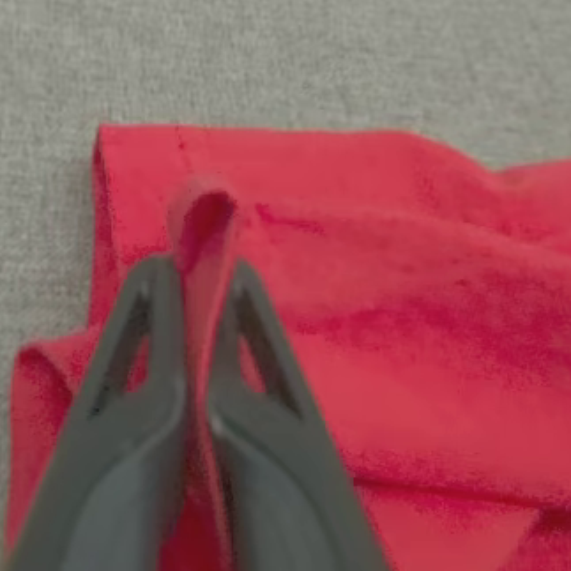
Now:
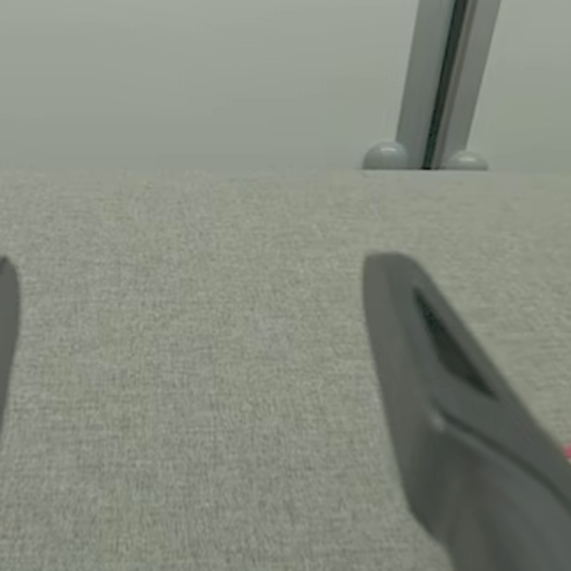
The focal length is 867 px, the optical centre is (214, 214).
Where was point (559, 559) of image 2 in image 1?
on the gripper
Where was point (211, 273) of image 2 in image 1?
out of view
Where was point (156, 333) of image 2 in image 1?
out of view
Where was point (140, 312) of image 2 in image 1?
out of view
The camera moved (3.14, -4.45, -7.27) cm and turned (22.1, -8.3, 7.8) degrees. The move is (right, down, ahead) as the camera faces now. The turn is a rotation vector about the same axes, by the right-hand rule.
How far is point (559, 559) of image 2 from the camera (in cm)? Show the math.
Match in image 1: it moves with the camera, so can't triangulate
Estimated depth: about 6.6 cm
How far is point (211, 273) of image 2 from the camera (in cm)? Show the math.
Match in image 1: out of view, so can't triangulate
Estimated depth: about 34.8 cm
